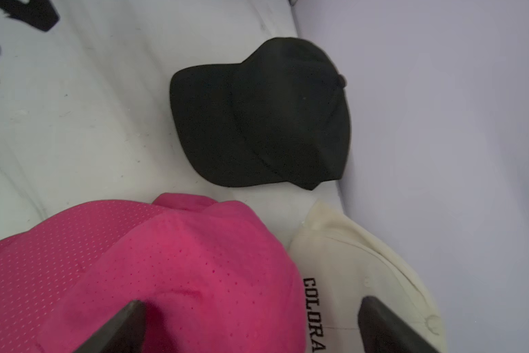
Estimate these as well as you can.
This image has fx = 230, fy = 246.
Input: Give the straight-line distance between the cream cap @ (363, 281) and the tool tip. Reply in plain English.
Output: The cream cap @ (363, 281) is located 17.6 cm from the end effector's fingertips.
